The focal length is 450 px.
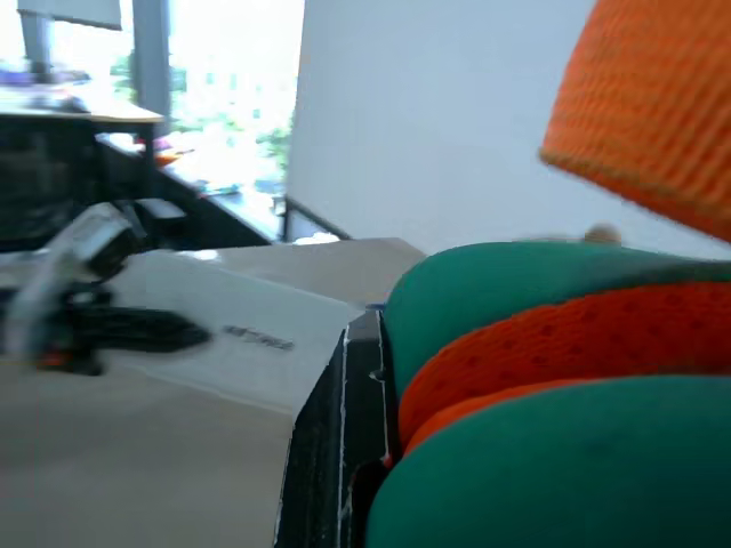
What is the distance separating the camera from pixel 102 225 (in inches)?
11.42

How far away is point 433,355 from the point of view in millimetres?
66

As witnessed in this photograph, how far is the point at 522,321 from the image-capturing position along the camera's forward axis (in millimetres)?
61

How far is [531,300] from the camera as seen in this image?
0.220 ft

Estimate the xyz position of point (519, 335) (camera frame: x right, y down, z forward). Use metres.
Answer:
(0.021, 0.008, 0.060)

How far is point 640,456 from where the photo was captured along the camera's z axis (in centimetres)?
4.4

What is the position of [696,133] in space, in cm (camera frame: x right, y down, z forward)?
(4.8, -2.0, 6.4)

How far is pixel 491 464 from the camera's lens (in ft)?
0.156

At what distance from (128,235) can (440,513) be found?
0.981 ft

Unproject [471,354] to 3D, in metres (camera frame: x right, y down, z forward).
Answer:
(0.015, 0.011, 0.061)

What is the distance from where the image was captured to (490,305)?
69mm

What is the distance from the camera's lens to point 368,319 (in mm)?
88

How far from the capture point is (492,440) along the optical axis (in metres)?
0.049
